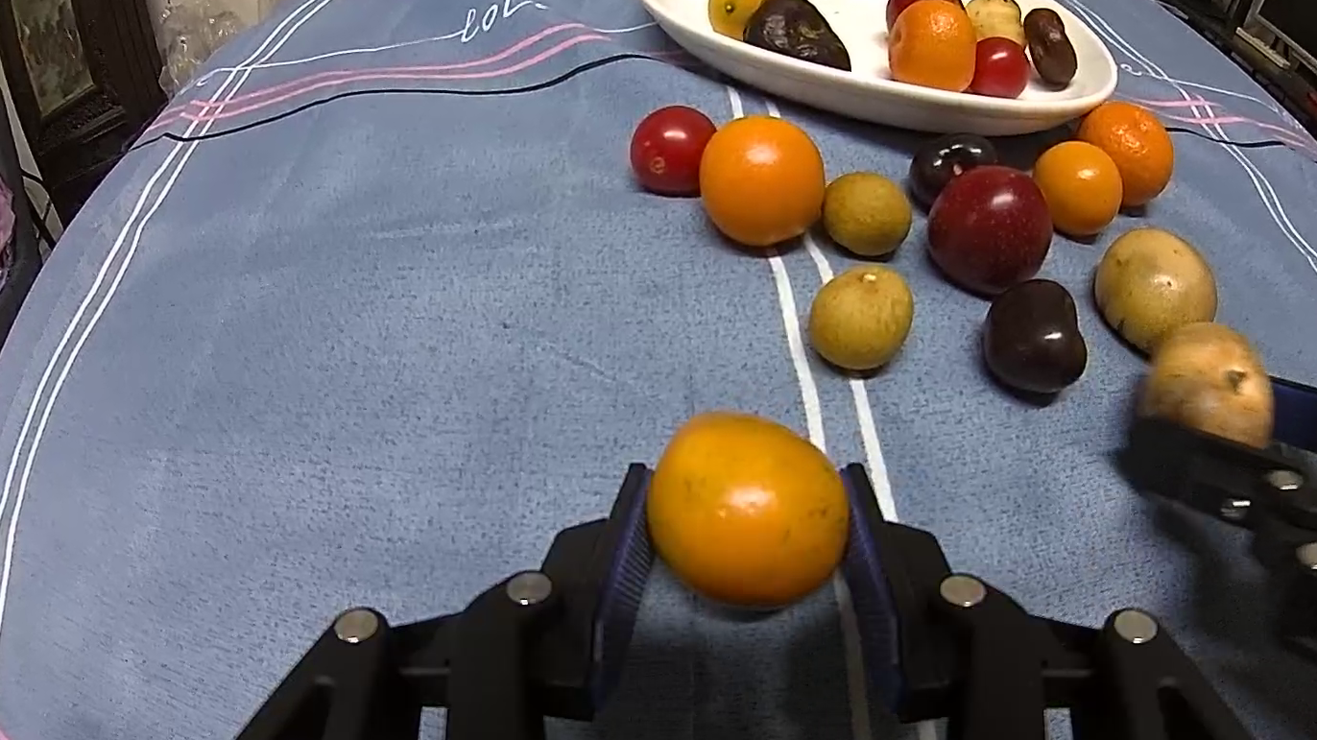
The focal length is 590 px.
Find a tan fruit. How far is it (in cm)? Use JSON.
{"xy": [1209, 383], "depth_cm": 11.4}
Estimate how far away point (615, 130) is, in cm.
21.4
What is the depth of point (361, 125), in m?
0.21
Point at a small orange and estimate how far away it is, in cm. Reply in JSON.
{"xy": [761, 167], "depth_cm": 16.1}
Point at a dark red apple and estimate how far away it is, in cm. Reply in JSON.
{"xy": [991, 223], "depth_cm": 15.6}
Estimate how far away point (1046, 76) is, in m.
0.25
